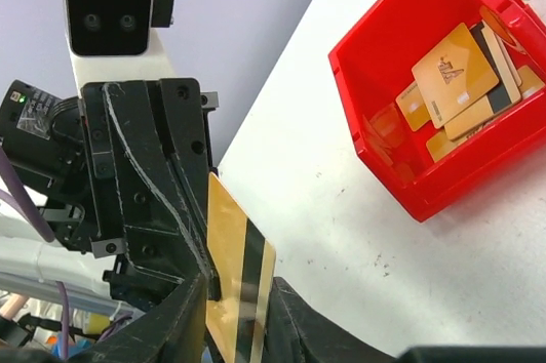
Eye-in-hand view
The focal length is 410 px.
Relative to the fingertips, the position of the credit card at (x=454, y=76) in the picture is higher.
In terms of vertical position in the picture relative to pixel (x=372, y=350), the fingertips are further up.
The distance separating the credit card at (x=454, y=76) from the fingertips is 290 millimeters.
